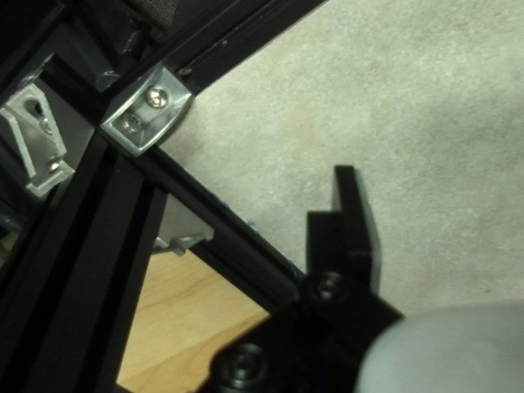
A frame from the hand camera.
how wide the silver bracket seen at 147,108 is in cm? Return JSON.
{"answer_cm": 2.3}
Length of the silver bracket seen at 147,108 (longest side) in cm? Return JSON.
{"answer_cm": 3.5}
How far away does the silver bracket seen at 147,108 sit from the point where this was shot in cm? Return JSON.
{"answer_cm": 22.6}
